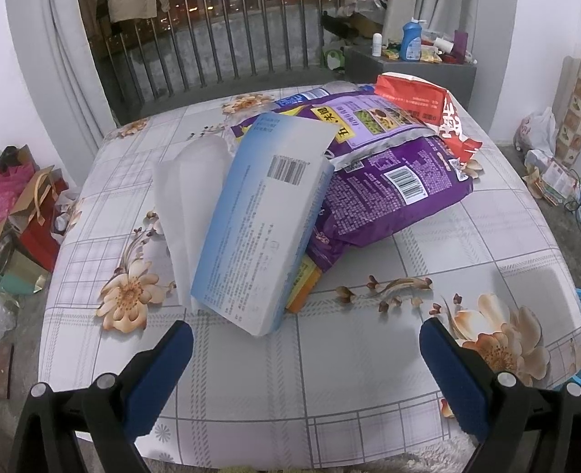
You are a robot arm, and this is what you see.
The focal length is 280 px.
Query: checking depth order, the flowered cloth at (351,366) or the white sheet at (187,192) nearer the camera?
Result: the flowered cloth
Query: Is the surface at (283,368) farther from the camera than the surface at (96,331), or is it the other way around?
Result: the surface at (96,331)
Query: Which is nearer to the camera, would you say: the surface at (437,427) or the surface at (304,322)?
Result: the surface at (437,427)
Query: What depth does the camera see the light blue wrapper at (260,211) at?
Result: 18.7 cm
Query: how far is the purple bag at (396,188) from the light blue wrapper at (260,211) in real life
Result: 11.2 cm
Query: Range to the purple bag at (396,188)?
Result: 21.4 cm
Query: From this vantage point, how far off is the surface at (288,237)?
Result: 17.7 cm
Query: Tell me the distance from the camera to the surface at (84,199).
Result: 37.0 cm
